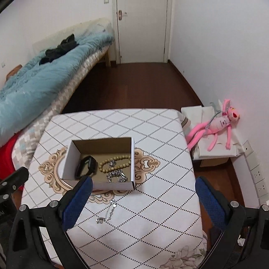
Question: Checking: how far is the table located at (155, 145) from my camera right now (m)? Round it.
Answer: Approximately 0.39m.

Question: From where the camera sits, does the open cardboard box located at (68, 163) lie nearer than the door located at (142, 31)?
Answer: yep

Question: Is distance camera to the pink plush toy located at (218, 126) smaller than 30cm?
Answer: nope

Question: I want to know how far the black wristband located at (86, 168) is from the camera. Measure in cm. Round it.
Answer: The black wristband located at (86, 168) sits about 35cm away.

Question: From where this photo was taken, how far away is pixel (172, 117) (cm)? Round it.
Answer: Roughly 47cm from the viewpoint.

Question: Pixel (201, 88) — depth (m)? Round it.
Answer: Looks like 1.06m.

